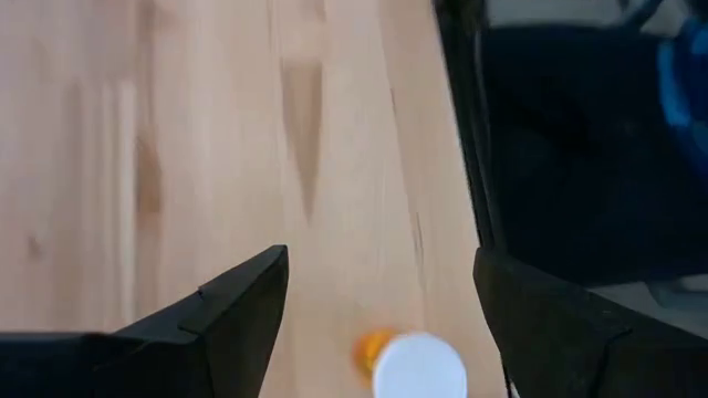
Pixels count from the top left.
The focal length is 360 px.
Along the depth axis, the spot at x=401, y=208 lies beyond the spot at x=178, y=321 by 8.8 inches.
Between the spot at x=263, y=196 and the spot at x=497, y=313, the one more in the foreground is the spot at x=497, y=313.
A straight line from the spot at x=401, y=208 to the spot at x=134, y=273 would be 7.6 inches long.
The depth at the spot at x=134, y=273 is 9.1 inches.
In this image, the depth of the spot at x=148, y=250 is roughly 9.3 inches.
